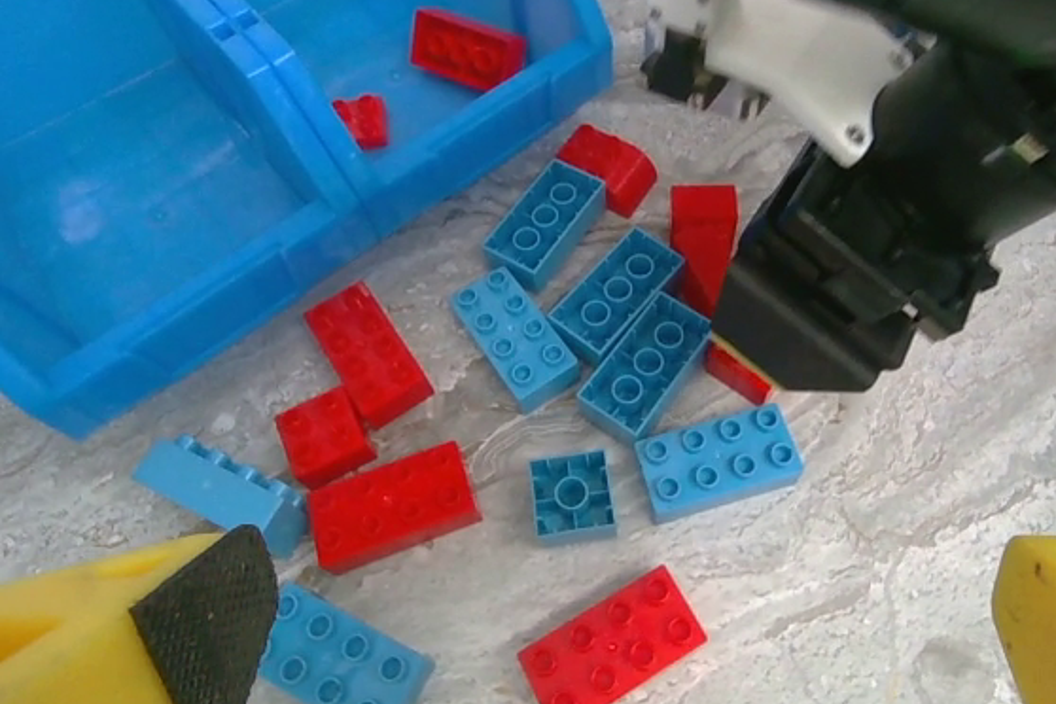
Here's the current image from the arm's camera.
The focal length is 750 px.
Pushing the red lego near (636, 633) over toward the red rectangular plastic brick near (413, 500): right or left, camera view?
A: left
B: right
Answer: A
To correct an aim that landed on the red lego near (636, 633) when the red rectangular plastic brick near (413, 500) was the target, which way in the image should it move, right or left?
A: right
B: left
Answer: B
